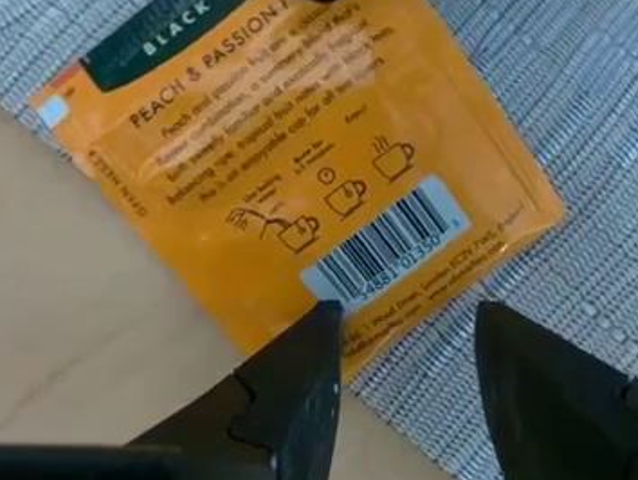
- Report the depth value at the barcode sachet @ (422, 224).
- Approximately 10.8 centimetres.
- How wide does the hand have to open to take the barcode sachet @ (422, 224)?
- Approximately 1.2 centimetres.
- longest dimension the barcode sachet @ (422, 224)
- Approximately 3.1 centimetres.
